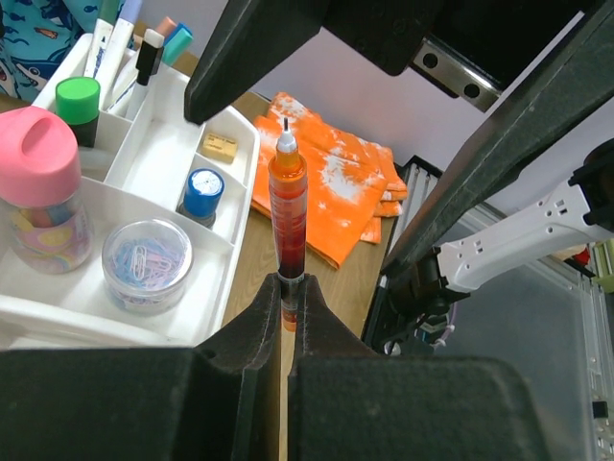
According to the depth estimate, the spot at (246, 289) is 55.0 cm from the camera.
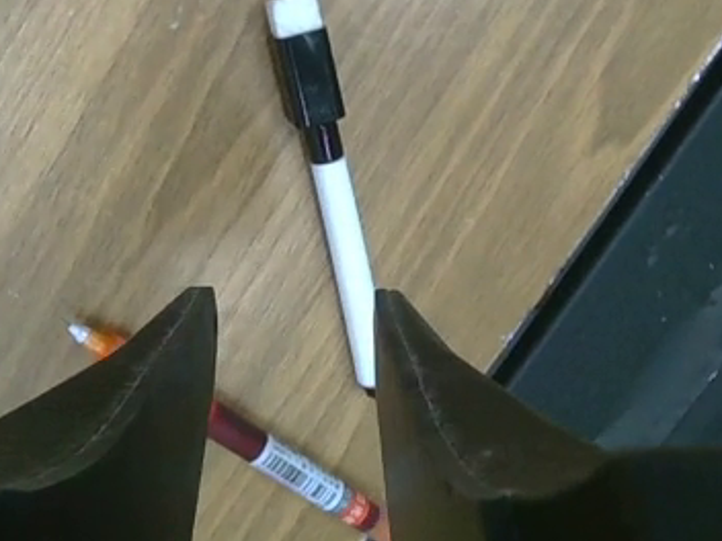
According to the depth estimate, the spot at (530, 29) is 21.3 cm from the camera.
